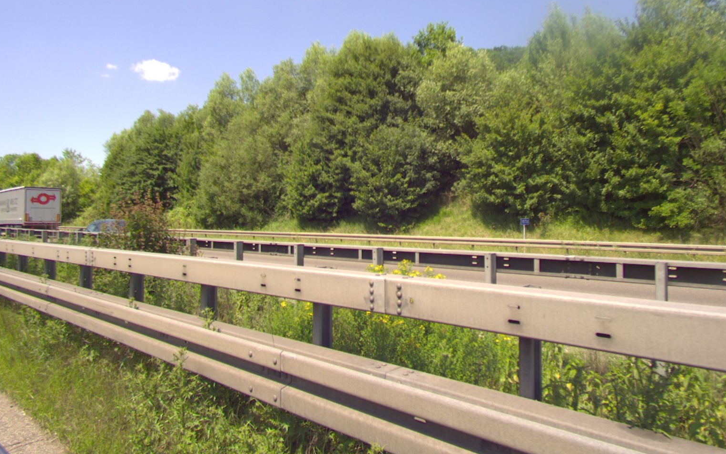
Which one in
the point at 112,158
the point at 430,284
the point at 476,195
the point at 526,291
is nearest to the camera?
the point at 526,291

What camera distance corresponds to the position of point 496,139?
80.9 ft

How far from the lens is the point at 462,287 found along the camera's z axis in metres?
10.5

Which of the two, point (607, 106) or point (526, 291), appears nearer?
point (526, 291)

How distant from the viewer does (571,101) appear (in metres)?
22.7

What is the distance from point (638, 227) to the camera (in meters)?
21.1

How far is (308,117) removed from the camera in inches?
1476

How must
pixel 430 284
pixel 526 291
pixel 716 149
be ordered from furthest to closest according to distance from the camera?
pixel 716 149
pixel 430 284
pixel 526 291

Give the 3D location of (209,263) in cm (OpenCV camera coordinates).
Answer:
(-239, 55, 741)

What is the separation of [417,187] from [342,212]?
6814mm

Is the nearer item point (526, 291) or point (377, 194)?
point (526, 291)

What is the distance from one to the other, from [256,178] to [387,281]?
28.4 meters

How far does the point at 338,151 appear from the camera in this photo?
1242 inches

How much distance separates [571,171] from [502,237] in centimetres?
452

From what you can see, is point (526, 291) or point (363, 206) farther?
point (363, 206)

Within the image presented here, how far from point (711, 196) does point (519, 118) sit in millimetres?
9625

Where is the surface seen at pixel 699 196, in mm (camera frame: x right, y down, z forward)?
(13605, -1196, 19284)

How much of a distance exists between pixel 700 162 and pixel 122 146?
66728 mm

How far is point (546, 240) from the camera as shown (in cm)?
2261

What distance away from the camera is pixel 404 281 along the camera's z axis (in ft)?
38.0

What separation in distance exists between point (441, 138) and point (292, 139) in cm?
1325

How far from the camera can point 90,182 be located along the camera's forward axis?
75346 millimetres

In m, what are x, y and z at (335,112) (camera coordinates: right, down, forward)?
(-1.91, -7.77, 32.88)
